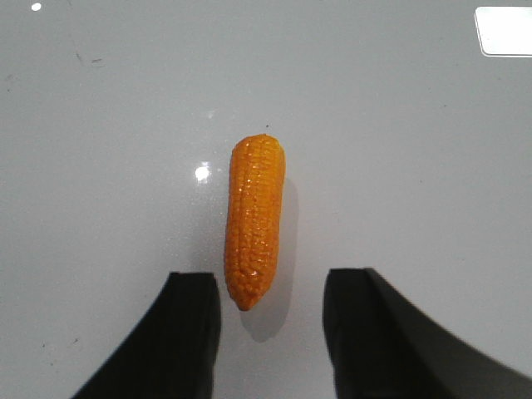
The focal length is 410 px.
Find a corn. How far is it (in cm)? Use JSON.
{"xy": [258, 160], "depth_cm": 31.0}
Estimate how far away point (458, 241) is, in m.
0.321
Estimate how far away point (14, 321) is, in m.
0.308
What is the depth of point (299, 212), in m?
0.340
